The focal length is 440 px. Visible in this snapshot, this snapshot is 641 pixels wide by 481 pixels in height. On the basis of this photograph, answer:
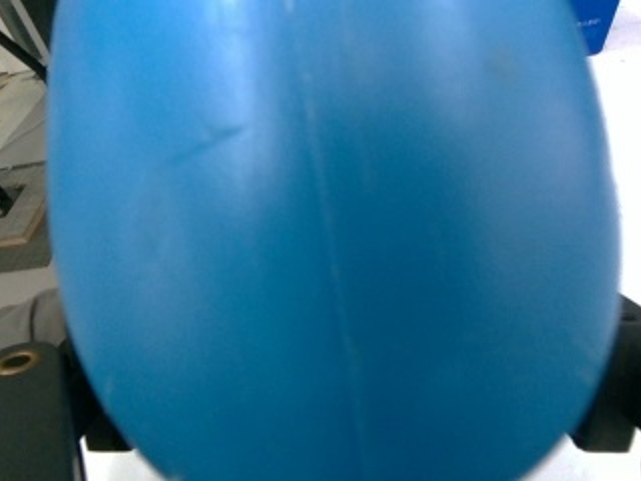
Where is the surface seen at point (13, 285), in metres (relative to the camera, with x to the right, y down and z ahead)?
(-0.871, 0.128, 1.181)

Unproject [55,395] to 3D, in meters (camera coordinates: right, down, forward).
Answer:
(-0.038, 0.023, 0.061)

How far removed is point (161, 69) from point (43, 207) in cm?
164.6

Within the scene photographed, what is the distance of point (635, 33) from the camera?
381 mm

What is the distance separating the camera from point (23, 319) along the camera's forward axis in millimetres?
341

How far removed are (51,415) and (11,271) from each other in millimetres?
1462

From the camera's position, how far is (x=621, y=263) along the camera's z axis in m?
0.214

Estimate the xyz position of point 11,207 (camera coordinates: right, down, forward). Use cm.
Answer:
(-104.7, -11.2, 141.0)

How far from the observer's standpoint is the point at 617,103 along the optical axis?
0.310 metres

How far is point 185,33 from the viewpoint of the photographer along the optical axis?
0.047 meters

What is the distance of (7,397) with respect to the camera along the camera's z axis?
60 millimetres

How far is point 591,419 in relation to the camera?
0.083 m

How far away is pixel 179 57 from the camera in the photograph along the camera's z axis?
47 millimetres

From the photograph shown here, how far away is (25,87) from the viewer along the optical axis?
7.304 ft

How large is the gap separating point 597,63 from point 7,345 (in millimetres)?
517
